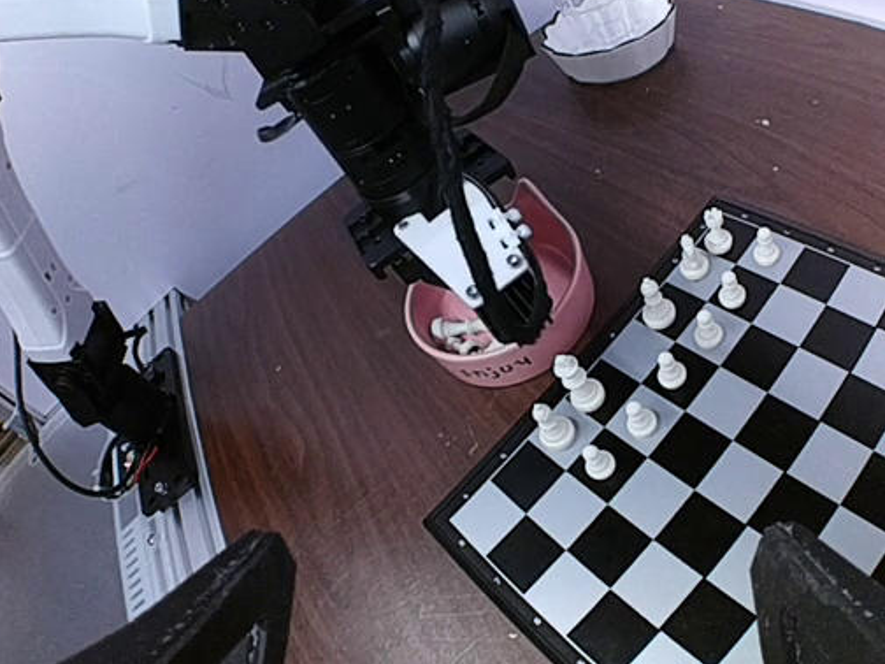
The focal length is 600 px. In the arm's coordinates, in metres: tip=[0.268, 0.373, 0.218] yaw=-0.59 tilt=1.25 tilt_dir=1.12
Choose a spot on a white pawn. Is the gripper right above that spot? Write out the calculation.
White pawn: at (659, 310)
Going straight down, the gripper lands at: (693, 662)
Error right in the picture: about 0.013 m, after correcting for the viewing angle (in raw pixels, the point is left of the landing spot)
Error up in the picture: about 0.191 m
Picture right, in the arm's axes = (cos(yaw), sin(yaw)) = (cos(-0.59), sin(-0.59)) = (0.831, -0.556)
Picture up, in the arm's axes = (-sin(yaw), cos(yaw)) = (0.556, 0.831)
Move = error right * picture right + error up * picture up = 0.013 * (0.831, -0.556) + 0.191 * (0.556, 0.831) = (0.117, 0.151) m
Target = tip + move = (0.268, 0.373) + (0.117, 0.151) = (0.385, 0.524) m
Length of the move = sqrt(0.117^2 + 0.151^2) = 0.191 m
Lined up (within 0.02 m)? 0.191 >= 0.02, so no
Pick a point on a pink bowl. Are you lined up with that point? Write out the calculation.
Pink bowl: at (508, 366)
Going straight down, the gripper lands at: (693, 662)
Error right in the picture: about -0.082 m
Error up in the picture: about 0.182 m
Picture right, in the arm's axes = (cos(yaw), sin(yaw)) = (cos(-0.59), sin(-0.59)) = (0.831, -0.556)
Picture up, in the arm's axes = (-sin(yaw), cos(yaw)) = (0.556, 0.831)
Move = error right * picture right + error up * picture up = -0.082 * (0.831, -0.556) + 0.182 * (0.556, 0.831) = (0.033, 0.197) m
Target = tip + move = (0.268, 0.373) + (0.033, 0.197) = (0.301, 0.570) m
Length of the move = sqrt(0.033^2 + 0.197^2) = 0.200 m
Lined up (within 0.02 m)? 0.200 >= 0.02, so no
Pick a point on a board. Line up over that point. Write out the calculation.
Board: at (875, 410)
Going straight down, the gripper lands at: (693, 662)
Error right in the picture: about 0.110 m
Error up in the picture: about 0.098 m
Picture right, in the arm's axes = (cos(yaw), sin(yaw)) = (cos(-0.59), sin(-0.59)) = (0.831, -0.556)
Picture up, in the arm's axes = (-sin(yaw), cos(yaw)) = (0.556, 0.831)
Move = error right * picture right + error up * picture up = 0.110 * (0.831, -0.556) + 0.098 * (0.556, 0.831) = (0.146, 0.020) m
Target = tip + move = (0.268, 0.373) + (0.146, 0.020) = (0.414, 0.393) m
Length of the move = sqrt(0.146^2 + 0.020^2) = 0.147 m
Lined up already (within 0.02 m)? 0.147 >= 0.02, so no
